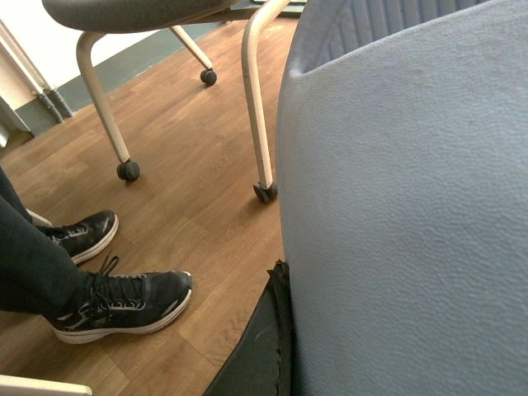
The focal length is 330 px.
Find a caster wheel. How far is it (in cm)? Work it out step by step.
Position in the image: (129, 169)
Edges: (116, 170), (139, 170)
Span in pixels = 139 − 116 = 23 px
Physical span ≈ 5.9 cm
Distance = focal length × physical span / span in pixels = 330 × 5.9 / 23 = 84.7 cm
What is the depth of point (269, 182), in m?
0.711
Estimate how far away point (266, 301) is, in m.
0.070
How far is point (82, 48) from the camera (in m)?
0.660
